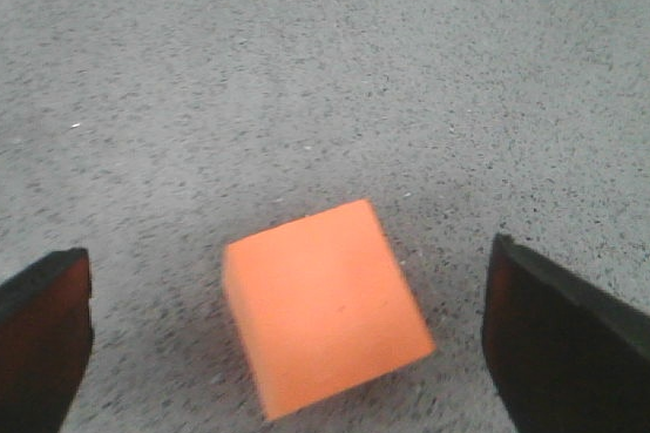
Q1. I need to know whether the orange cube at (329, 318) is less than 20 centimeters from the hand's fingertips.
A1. yep

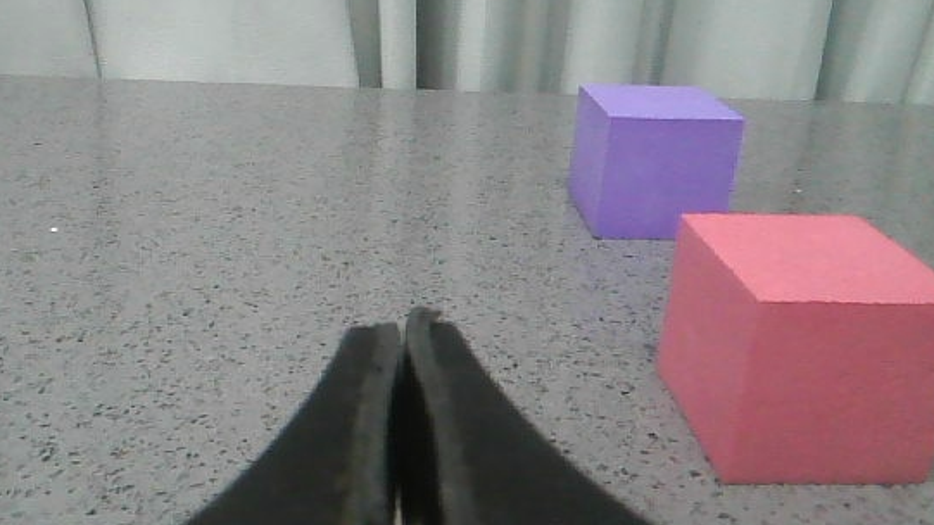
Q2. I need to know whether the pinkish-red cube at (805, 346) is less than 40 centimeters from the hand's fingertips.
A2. yep

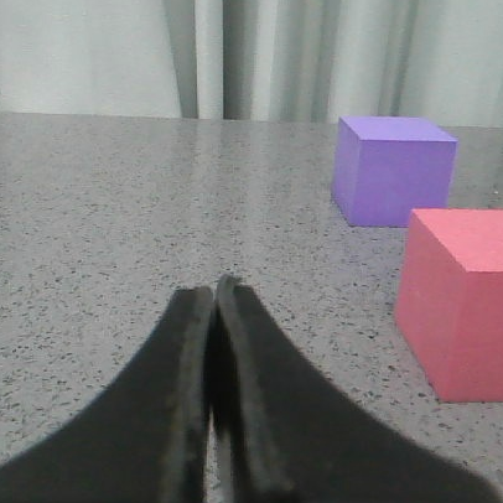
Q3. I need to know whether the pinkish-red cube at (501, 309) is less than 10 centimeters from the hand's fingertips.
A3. nope

